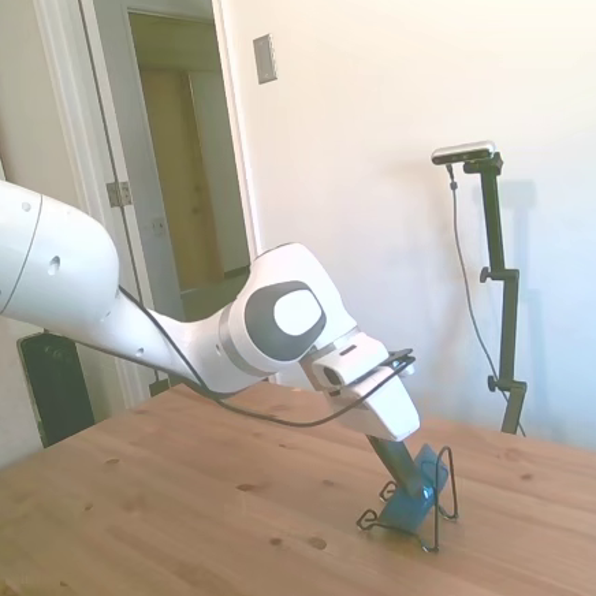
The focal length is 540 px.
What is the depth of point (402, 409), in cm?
57.4
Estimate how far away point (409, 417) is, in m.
0.573
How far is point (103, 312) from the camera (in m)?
0.483
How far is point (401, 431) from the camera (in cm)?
57.0
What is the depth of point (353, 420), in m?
0.682
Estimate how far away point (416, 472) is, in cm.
65.0
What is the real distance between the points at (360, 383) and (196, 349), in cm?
19.2
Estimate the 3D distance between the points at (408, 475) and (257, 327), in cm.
27.0
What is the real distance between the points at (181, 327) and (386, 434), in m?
0.265
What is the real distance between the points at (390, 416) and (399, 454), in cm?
9.7
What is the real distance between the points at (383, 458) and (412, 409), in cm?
13.2
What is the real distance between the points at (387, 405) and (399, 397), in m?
0.017
